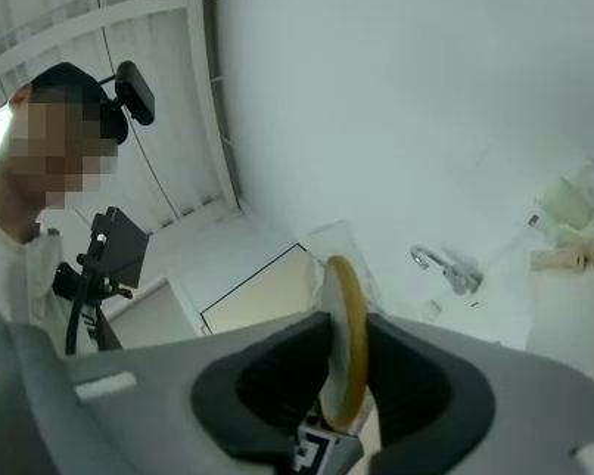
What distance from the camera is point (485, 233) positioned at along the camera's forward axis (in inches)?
20.06

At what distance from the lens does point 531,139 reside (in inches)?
11.14

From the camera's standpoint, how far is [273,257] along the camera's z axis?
6.587 feet

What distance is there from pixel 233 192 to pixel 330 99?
1741 mm

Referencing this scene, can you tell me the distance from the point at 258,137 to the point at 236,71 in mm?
437

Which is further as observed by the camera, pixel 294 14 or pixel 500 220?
pixel 294 14

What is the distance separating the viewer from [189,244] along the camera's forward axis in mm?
2266

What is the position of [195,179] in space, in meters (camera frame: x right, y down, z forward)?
(-0.954, -0.508, 1.995)

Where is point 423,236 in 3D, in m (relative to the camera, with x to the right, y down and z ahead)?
(0.457, 0.008, 0.724)

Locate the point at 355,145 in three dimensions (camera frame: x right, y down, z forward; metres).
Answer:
(0.208, -0.337, 0.743)

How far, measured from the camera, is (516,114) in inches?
11.11

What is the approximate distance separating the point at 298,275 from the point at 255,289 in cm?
31.7

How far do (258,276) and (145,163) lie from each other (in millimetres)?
1235

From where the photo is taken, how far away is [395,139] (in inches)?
23.31

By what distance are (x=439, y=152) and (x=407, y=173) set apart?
140 millimetres

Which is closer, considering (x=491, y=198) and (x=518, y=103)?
(x=518, y=103)

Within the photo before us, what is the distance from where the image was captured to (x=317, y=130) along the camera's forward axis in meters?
0.868

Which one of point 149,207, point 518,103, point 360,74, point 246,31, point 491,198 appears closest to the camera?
point 518,103

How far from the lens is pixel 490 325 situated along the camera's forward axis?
1.649 feet

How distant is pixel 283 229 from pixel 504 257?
158.7 centimetres

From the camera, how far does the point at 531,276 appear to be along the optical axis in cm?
35.5

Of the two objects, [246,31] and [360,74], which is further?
[246,31]

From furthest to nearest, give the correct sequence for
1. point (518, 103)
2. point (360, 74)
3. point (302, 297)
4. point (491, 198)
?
1. point (302, 297)
2. point (360, 74)
3. point (491, 198)
4. point (518, 103)
